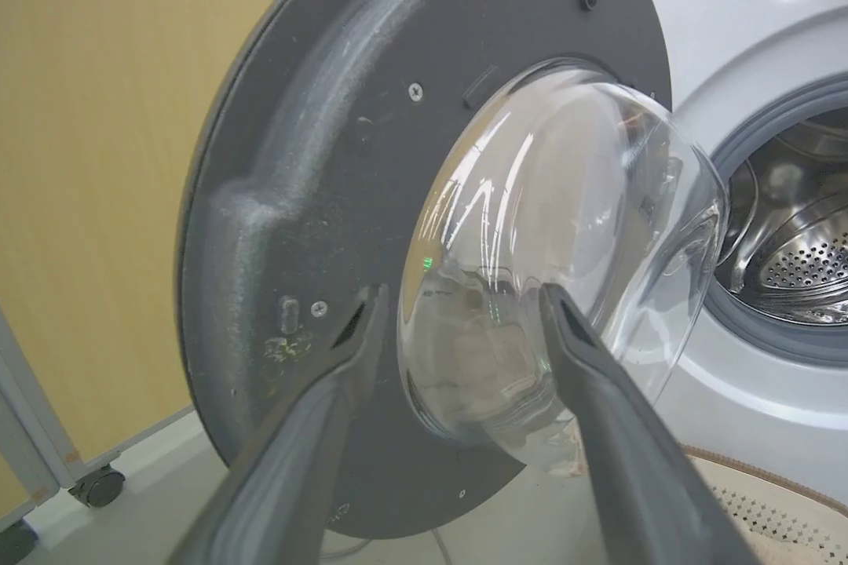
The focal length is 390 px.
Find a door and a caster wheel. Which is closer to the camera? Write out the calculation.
Door: at (286, 197), depth ≈ 15.7 cm
Caster wheel: at (98, 487), depth ≈ 57.9 cm
Compare the depths: 15.7 < 57.9
Closer: door
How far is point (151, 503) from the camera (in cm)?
60.8
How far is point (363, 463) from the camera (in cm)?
23.1
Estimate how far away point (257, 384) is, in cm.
17.0
